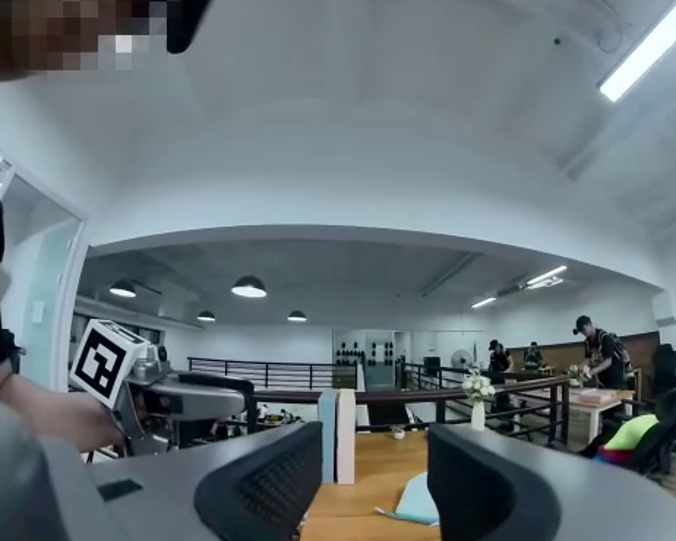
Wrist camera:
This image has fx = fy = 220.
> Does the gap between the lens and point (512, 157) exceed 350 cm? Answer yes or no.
No
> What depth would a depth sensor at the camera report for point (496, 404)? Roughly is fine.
211 cm
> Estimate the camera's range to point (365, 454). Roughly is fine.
79 cm
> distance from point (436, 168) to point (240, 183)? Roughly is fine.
170 cm
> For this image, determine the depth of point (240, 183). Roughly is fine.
183 cm
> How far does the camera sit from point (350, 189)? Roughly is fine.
175 cm
